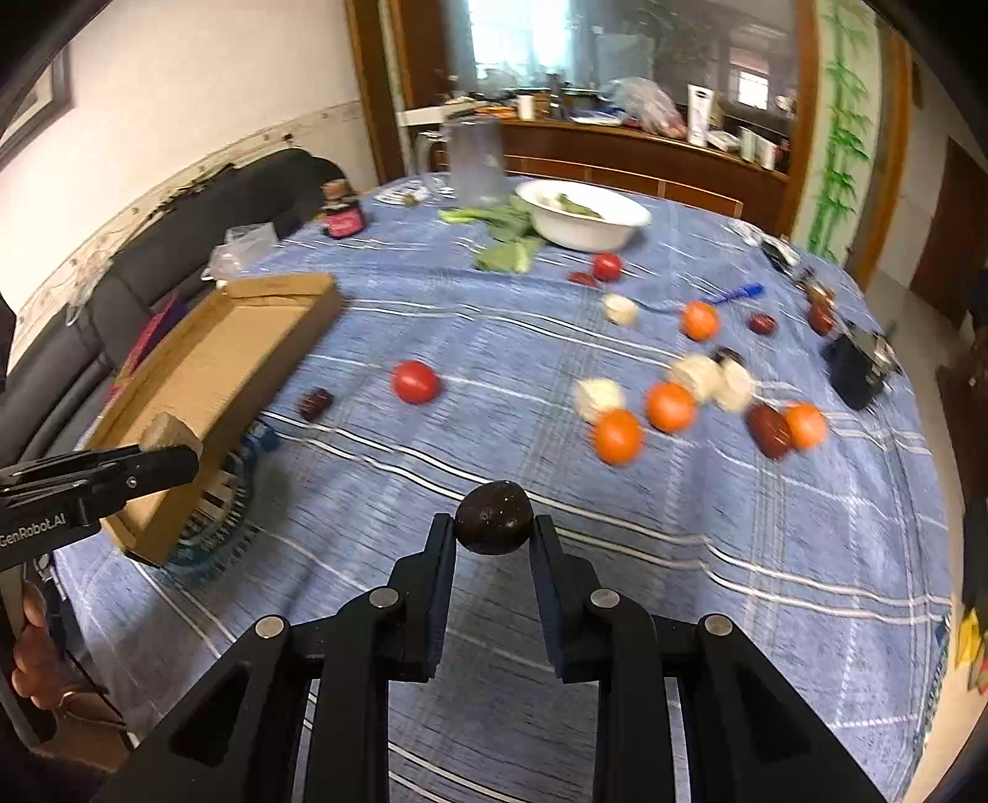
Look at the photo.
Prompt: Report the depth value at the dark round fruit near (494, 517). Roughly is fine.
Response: 11cm or so.

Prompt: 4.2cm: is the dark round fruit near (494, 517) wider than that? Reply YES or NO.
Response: NO

